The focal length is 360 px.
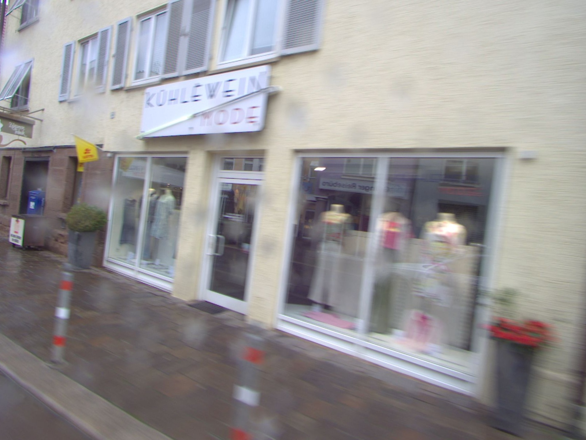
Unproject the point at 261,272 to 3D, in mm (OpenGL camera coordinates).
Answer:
(-448, -719, -5062)

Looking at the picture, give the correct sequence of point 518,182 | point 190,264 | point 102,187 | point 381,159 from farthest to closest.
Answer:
point 102,187, point 190,264, point 381,159, point 518,182

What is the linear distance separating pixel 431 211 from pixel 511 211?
8.55 metres

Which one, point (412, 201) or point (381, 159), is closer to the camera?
point (381, 159)

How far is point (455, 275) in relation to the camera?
459 centimetres

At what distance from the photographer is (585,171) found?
3.19 m

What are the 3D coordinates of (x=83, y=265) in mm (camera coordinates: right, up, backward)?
(-4292, -897, -7256)

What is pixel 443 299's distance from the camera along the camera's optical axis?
4156 millimetres

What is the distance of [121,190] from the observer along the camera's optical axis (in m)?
7.86

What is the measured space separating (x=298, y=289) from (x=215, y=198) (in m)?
3.34

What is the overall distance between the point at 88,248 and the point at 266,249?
14.4 ft

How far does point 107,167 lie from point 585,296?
8115mm

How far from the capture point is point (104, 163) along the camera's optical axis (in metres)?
7.81

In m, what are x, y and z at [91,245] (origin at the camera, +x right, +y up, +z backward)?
(-4.15, -0.50, -7.32)

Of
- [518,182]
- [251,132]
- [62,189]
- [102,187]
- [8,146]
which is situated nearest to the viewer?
[518,182]

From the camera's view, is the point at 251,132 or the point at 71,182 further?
the point at 71,182

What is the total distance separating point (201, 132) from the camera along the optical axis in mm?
5729

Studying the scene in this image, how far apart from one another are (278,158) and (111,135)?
461cm

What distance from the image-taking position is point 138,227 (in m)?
8.02

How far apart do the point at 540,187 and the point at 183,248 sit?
16.3 feet

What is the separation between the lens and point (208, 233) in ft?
19.8

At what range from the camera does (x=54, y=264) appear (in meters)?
7.40

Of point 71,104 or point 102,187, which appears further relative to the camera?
point 71,104
